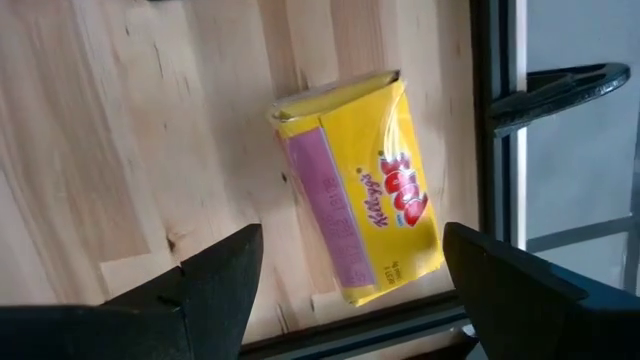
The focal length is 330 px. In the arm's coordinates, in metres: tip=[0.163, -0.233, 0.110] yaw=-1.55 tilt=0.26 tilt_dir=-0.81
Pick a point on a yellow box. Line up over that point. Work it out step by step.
Yellow box: at (343, 125)
Going straight down, the gripper lands at: (358, 235)
Error right in the picture ≈ -0.007 m
Error up in the picture ≈ 0.036 m
Picture right, in the arm's axes = (cos(yaw), sin(yaw)) = (cos(-1.55), sin(-1.55)) = (0.021, -1.000)
Picture up, in the arm's axes = (-sin(yaw), cos(yaw)) = (1.000, 0.021)
Move = error right * picture right + error up * picture up = -0.007 * (0.021, -1.000) + 0.036 * (1.000, 0.021) = (0.036, 0.008) m
New position = tip + move = (0.163, -0.233) + (0.036, 0.008) = (0.199, -0.225) m
Length of the move = sqrt(0.036^2 + 0.008^2) = 0.037 m
Lined up already (within 0.02 m)? 0.037 >= 0.02, so no
